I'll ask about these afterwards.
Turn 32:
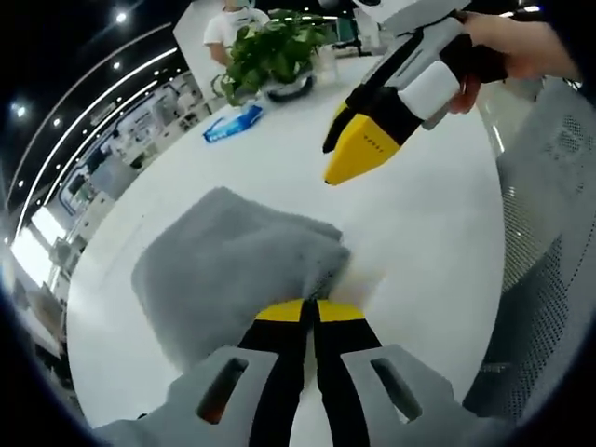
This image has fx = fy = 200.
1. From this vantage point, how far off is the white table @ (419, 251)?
It's roughly 5.6 inches from the lens.
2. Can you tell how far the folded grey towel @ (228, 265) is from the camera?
The folded grey towel @ (228, 265) sits about 5.5 inches away.
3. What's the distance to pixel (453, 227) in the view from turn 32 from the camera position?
5.6 inches, roughly.
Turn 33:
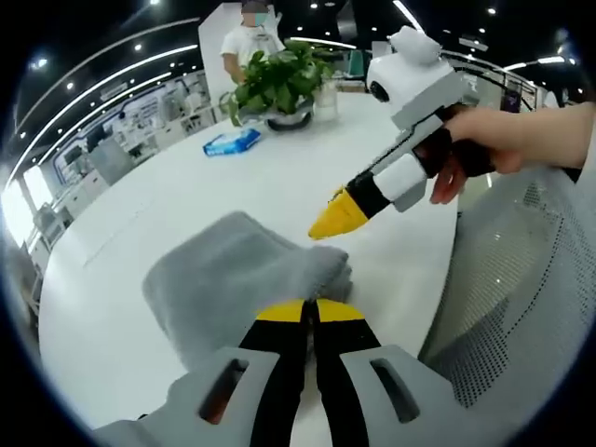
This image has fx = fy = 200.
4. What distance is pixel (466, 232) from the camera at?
Estimated at 8.6 inches.
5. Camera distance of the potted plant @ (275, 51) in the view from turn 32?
It's 15.1 inches away.
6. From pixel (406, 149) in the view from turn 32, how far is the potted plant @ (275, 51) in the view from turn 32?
approx 17.1 inches
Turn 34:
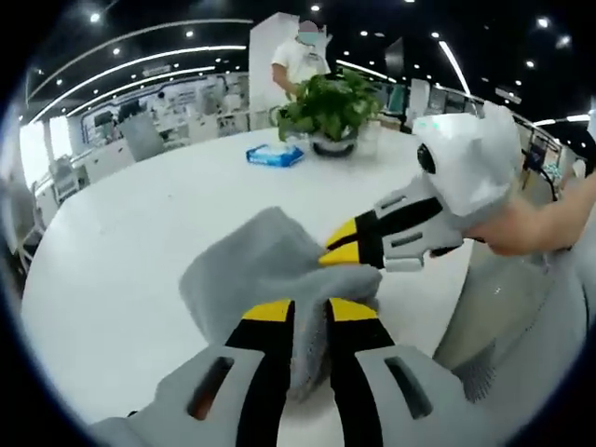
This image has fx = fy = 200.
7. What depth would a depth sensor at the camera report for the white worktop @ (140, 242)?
The camera is 11.3 inches from the white worktop @ (140, 242).
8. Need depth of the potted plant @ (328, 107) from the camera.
I'd estimate 21.6 inches.
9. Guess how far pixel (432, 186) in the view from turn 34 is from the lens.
Pixel (432, 186) in the view from turn 34 sits about 5.8 inches away.
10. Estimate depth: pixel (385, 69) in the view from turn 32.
Estimated at 4.3 inches.
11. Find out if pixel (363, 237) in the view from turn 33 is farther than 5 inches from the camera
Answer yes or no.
Yes.
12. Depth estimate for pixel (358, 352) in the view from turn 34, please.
Roughly 2.4 inches from the viewpoint.
